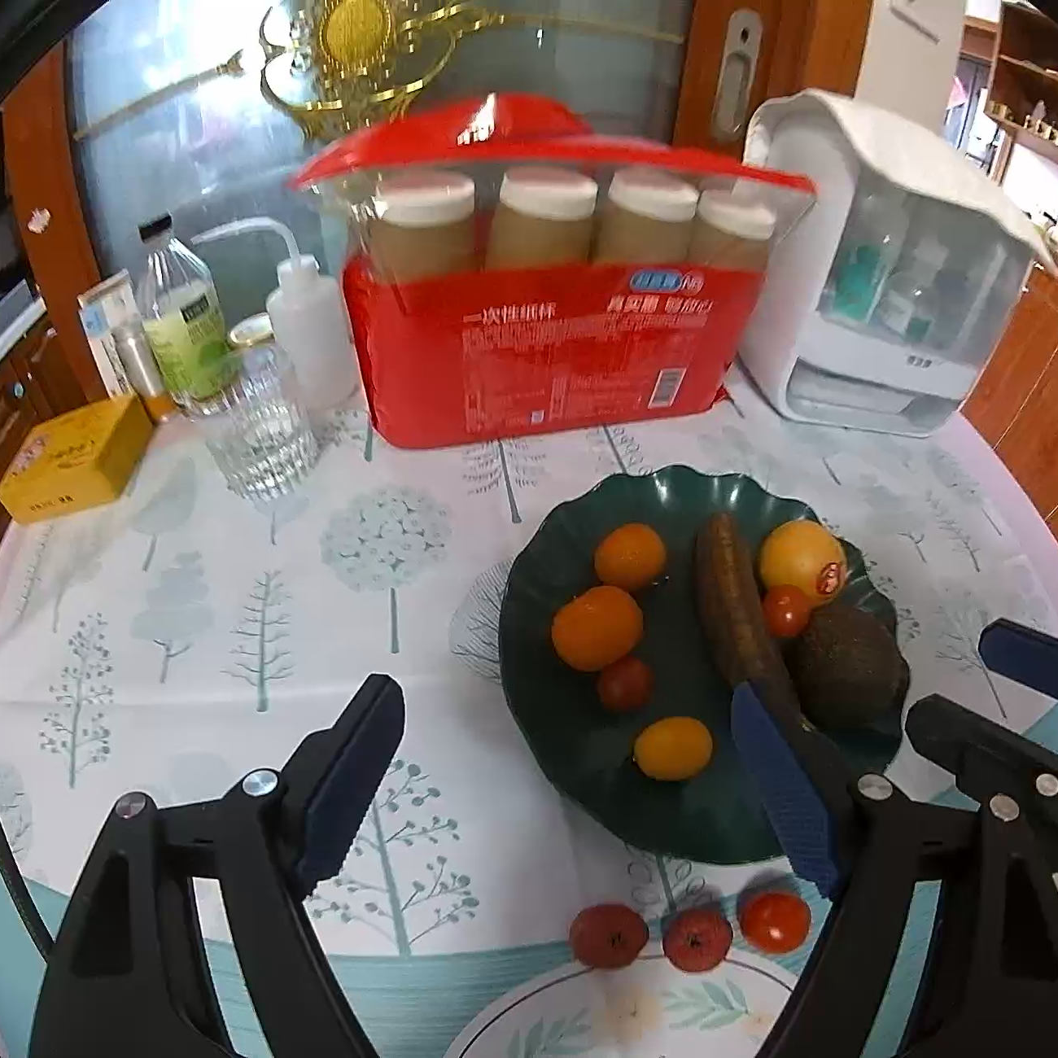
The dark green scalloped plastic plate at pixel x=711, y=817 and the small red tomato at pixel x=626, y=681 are 3.2 inches apart.
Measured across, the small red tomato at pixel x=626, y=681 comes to 1.1 inches.
